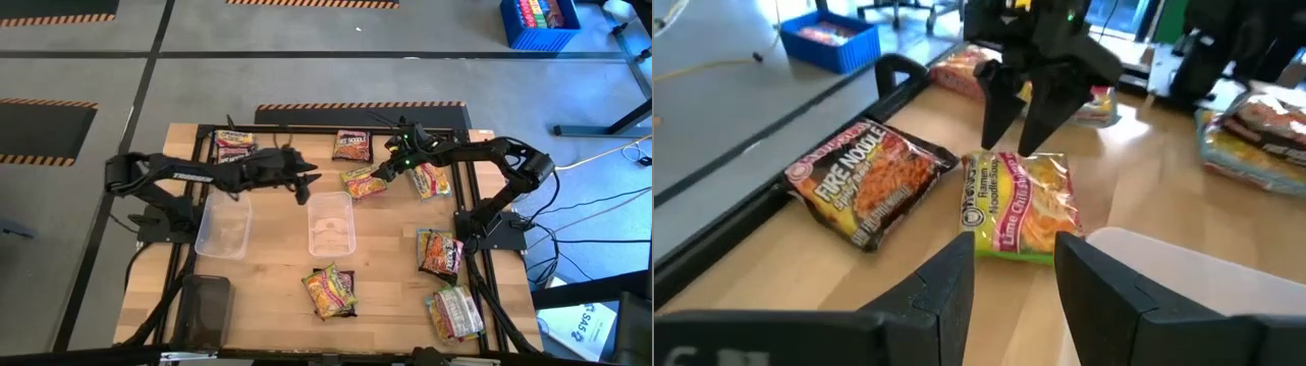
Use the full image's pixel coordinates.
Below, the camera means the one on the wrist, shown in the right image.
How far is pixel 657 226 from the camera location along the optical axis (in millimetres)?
1286

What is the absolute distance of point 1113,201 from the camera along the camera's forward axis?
0.352 m

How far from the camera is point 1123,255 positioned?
0.996ft

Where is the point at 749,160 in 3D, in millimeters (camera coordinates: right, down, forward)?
(-1120, -128, 1565)

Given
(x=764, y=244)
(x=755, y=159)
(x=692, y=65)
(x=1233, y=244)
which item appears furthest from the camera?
(x=692, y=65)

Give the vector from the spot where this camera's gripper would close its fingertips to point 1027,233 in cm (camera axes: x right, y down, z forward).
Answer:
(2.7, 2.0, 16.4)

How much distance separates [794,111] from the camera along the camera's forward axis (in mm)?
1853

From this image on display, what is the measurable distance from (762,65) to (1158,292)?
2742mm

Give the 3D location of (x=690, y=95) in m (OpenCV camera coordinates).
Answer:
(-1.695, -0.528, 1.895)

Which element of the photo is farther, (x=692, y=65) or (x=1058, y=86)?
(x=692, y=65)

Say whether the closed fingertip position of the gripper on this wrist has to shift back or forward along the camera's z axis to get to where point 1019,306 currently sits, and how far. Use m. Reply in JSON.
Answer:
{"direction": "forward", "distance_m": 0.151}

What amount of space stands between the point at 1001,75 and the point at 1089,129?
160mm

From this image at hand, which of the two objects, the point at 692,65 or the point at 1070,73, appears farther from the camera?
the point at 692,65

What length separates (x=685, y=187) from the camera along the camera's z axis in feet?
4.668

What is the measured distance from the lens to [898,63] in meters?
0.472

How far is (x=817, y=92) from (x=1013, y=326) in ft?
7.052

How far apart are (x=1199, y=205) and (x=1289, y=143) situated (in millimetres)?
113

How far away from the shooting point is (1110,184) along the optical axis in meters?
0.370

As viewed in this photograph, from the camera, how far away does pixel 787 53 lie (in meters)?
2.302

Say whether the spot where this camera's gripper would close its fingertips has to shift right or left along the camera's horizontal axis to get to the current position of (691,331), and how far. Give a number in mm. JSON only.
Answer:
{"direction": "left", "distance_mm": 42}

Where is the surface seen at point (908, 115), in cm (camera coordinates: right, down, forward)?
(-9.7, -9.4, 43.4)

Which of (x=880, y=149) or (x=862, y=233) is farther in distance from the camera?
(x=880, y=149)

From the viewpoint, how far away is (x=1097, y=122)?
43.3 cm

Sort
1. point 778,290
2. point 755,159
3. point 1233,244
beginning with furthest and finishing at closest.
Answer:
1. point 755,159
2. point 1233,244
3. point 778,290

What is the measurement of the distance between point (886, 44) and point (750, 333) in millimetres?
2860

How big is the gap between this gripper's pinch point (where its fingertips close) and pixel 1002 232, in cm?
16.5

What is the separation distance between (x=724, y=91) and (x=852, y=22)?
95.6 cm
